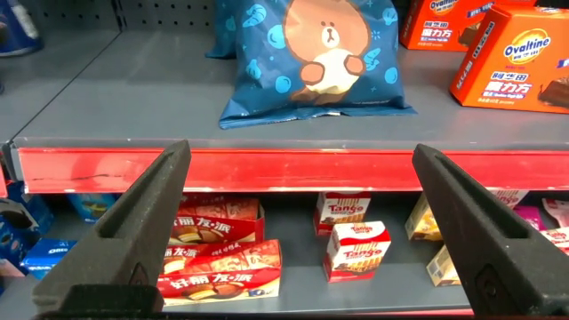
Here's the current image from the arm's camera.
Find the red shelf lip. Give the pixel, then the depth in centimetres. (x=356, y=169), 28.0 centimetres
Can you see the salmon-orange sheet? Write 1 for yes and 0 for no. 0
